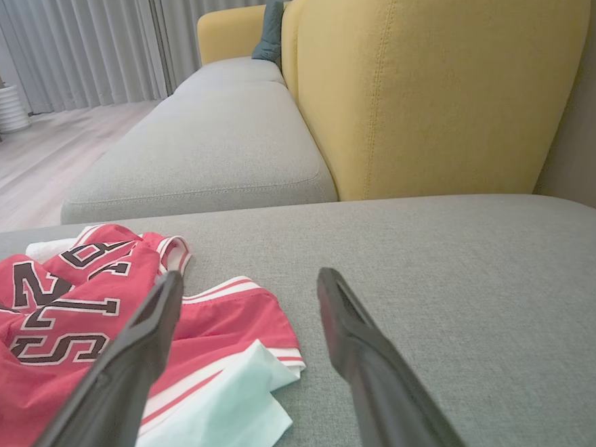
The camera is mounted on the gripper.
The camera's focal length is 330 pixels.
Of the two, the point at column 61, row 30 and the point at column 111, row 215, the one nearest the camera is the point at column 111, row 215.
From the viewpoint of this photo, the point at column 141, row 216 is 60cm away.
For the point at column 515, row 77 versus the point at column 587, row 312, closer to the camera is the point at column 587, row 312.
